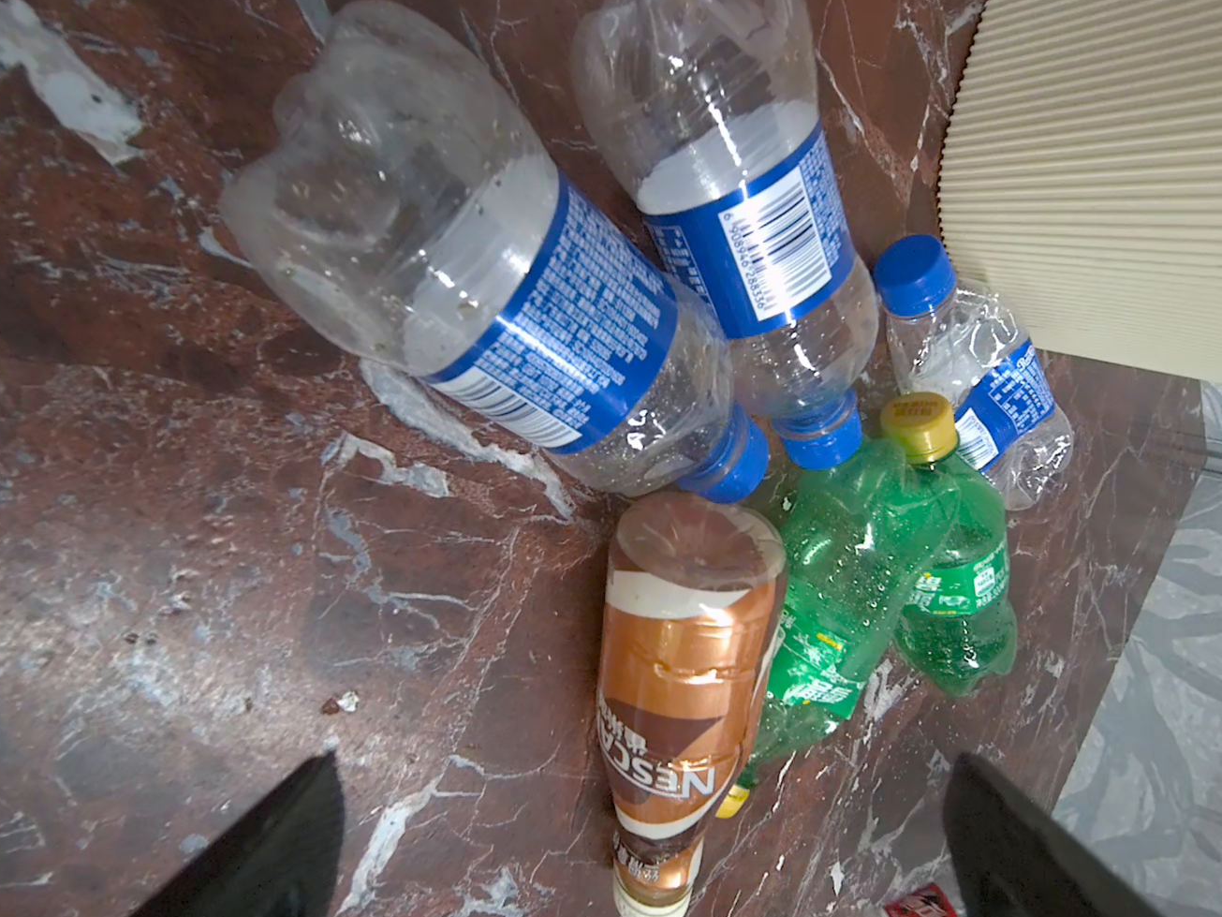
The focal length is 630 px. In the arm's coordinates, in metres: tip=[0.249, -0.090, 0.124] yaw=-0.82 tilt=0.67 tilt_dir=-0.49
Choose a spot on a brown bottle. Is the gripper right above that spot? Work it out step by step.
Brown bottle: pixel (698, 574)
Going straight down, the gripper lands at: (392, 534)
Error right in the picture: about 0.070 m
Error up in the picture: about -0.011 m
Picture right, in the arm's axes = (cos(yaw), sin(yaw)) = (cos(-0.82), sin(-0.82)) = (0.682, -0.731)
Picture up, in the arm's axes = (-sin(yaw), cos(yaw)) = (0.731, 0.682)
Move = error right * picture right + error up * picture up = 0.070 * (0.682, -0.731) + (-0.011) * (0.731, 0.682) = (0.040, -0.059) m
Goal = tip + move = (0.249, -0.090) + (0.040, -0.059) = (0.289, -0.149) m
Length of the move = sqrt(0.040^2 + (-0.059)^2) = 0.071 m
Lined up (within 0.02 m)? 0.071 >= 0.02, so no
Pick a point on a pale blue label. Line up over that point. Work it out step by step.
Pale blue label: pixel (561, 368)
Going straight down, the gripper lands at: (392, 534)
Error right in the picture: about 0.024 m
Error up in the picture: about 0.050 m
Picture right, in the arm's axes = (cos(yaw), sin(yaw)) = (cos(-0.82), sin(-0.82)) = (0.682, -0.731)
Picture up, in the arm's axes = (-sin(yaw), cos(yaw)) = (0.731, 0.682)
Move = error right * picture right + error up * picture up = 0.024 * (0.682, -0.731) + 0.050 * (0.731, 0.682) = (0.053, 0.017) m
Goal = tip + move = (0.249, -0.090) + (0.053, 0.017) = (0.302, -0.073) m
Length of the move = sqrt(0.053^2 + 0.017^2) = 0.056 m
Lined up before moving (within 0.02 m)? 0.056 >= 0.02, so no
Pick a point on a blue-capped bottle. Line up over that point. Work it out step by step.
Blue-capped bottle: pixel (691, 55)
Going straight down, the gripper lands at: (392, 534)
Error right in the picture: about 0.062 m
Error up in the picture: about 0.116 m
Picture right, in the arm's axes = (cos(yaw), sin(yaw)) = (cos(-0.82), sin(-0.82)) = (0.682, -0.731)
Picture up, in the arm's axes = (-sin(yaw), cos(yaw)) = (0.731, 0.682)
Move = error right * picture right + error up * picture up = 0.062 * (0.682, -0.731) + 0.116 * (0.731, 0.682) = (0.127, 0.034) m
Goal = tip + move = (0.249, -0.090) + (0.127, 0.034) = (0.376, -0.056) m
Length of the move = sqrt(0.127^2 + 0.034^2) = 0.131 m
Lined up before moving (within 0.02 m)? 0.131 >= 0.02, so no
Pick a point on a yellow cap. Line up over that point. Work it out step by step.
Yellow cap: pixel (917, 419)
Going straight down, the gripper lands at: (392, 534)
Error right in the picture: about 0.210 m
Error up in the picture: about 0.009 m
Picture right, in the arm's axes = (cos(yaw), sin(yaw)) = (cos(-0.82), sin(-0.82)) = (0.682, -0.731)
Picture up, in the arm's axes = (-sin(yaw), cos(yaw)) = (0.731, 0.682)
Move = error right * picture right + error up * picture up = 0.210 * (0.682, -0.731) + 0.009 * (0.731, 0.682) = (0.150, -0.147) m
Goal = tip + move = (0.249, -0.090) + (0.150, -0.147) = (0.399, -0.237) m
Length of the move = sqrt(0.150^2 + (-0.147)^2) = 0.210 m
Lined up before moving (within 0.02 m)? 0.210 >= 0.02, so no
